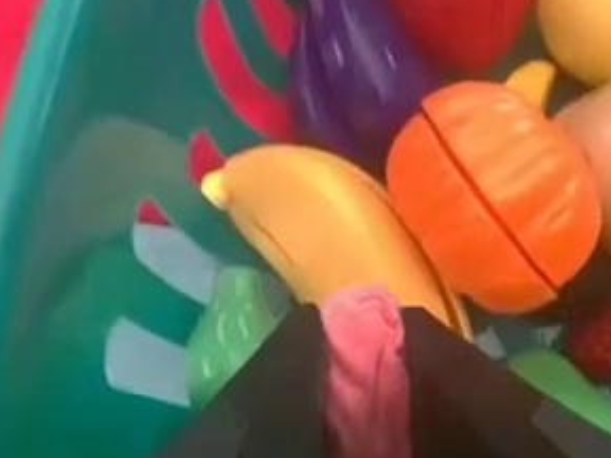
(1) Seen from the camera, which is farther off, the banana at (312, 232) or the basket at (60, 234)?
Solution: the banana
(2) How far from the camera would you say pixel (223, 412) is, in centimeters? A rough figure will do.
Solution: 7 cm
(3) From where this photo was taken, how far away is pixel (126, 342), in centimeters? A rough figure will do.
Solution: 14 cm
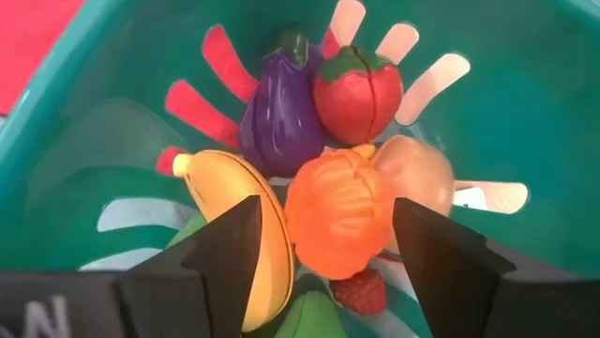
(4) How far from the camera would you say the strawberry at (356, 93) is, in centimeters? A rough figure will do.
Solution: 14 cm
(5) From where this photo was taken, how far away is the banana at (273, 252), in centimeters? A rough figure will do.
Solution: 14 cm
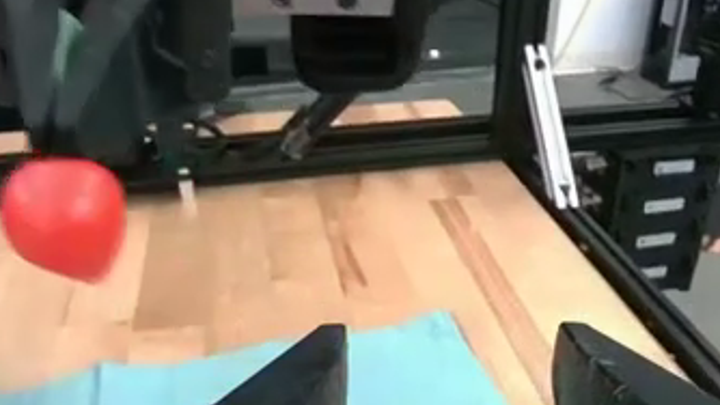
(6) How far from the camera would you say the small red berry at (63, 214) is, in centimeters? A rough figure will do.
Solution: 14 cm
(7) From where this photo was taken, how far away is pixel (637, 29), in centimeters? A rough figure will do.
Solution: 314 cm
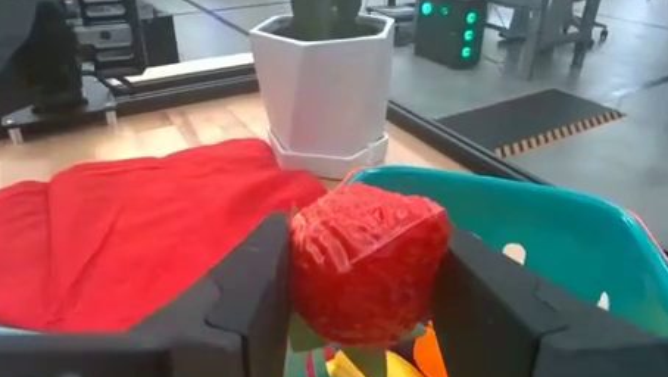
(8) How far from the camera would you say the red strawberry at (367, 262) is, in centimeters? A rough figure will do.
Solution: 9 cm
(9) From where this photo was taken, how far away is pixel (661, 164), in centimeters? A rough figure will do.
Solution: 233 cm
